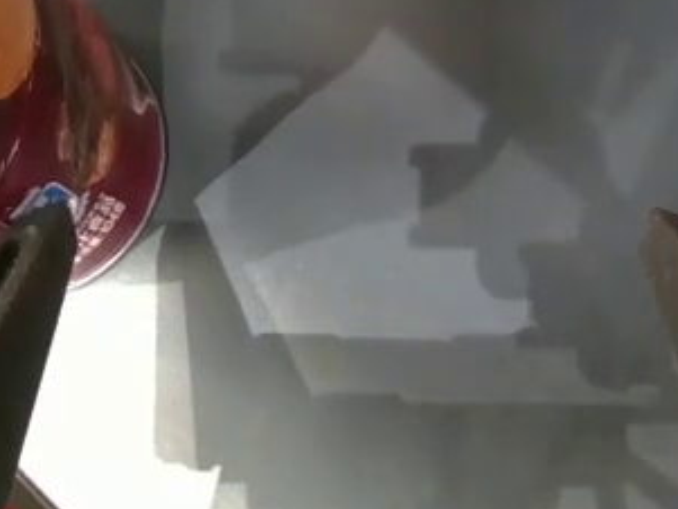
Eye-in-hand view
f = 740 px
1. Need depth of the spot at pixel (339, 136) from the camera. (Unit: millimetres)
184 millimetres.
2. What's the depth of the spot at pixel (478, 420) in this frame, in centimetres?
17.4 centimetres.
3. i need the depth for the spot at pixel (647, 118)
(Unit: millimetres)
189 millimetres.
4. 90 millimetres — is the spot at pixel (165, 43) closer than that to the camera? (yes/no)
No.
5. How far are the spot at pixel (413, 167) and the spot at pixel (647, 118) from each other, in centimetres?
6.1 centimetres.
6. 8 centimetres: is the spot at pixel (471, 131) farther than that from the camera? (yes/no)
Yes.
